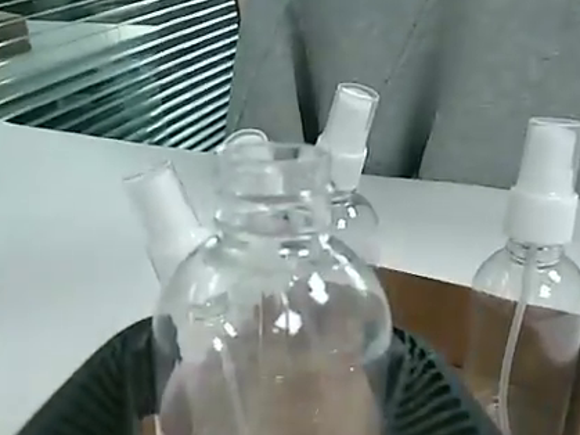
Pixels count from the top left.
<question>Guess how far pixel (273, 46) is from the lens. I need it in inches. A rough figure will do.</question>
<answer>Roughly 21 in from the viewpoint.</answer>
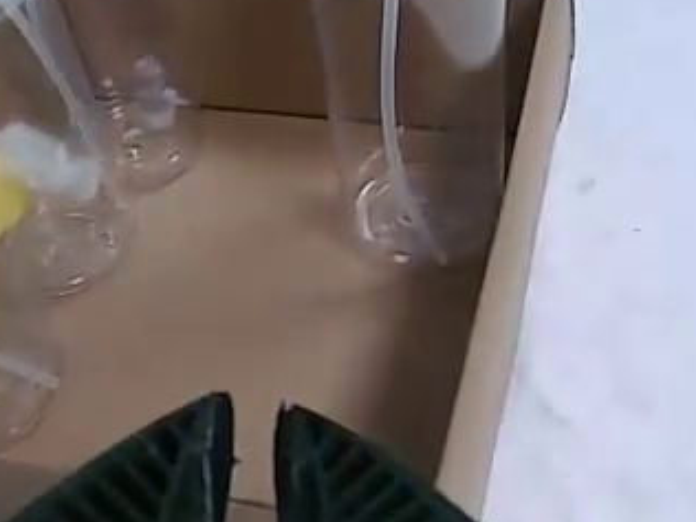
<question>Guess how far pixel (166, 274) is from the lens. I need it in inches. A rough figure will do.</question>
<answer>Roughly 11 in from the viewpoint.</answer>
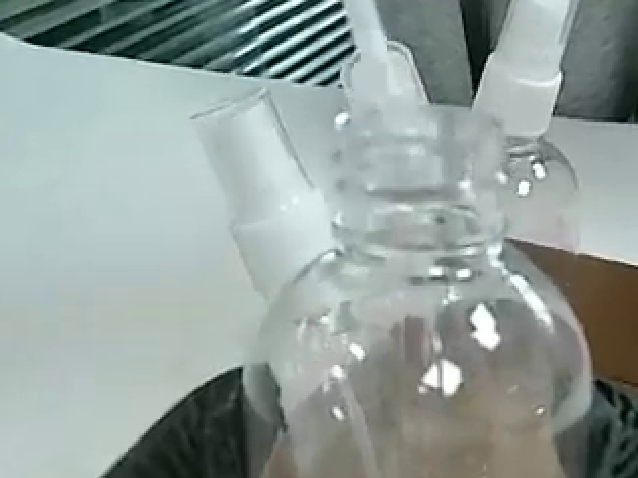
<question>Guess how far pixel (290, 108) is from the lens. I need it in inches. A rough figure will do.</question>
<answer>Roughly 24 in from the viewpoint.</answer>
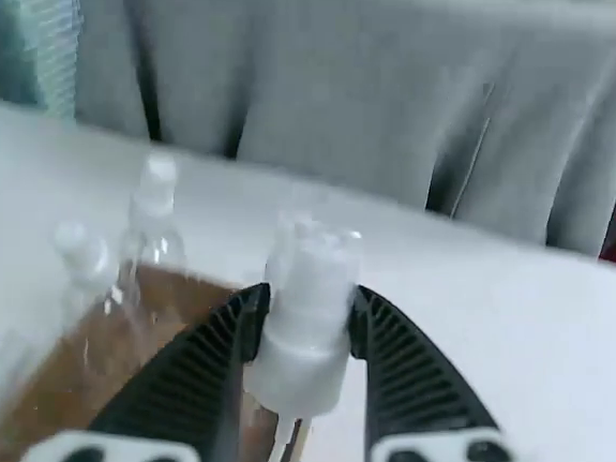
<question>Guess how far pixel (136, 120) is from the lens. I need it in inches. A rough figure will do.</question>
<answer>Roughly 21 in from the viewpoint.</answer>
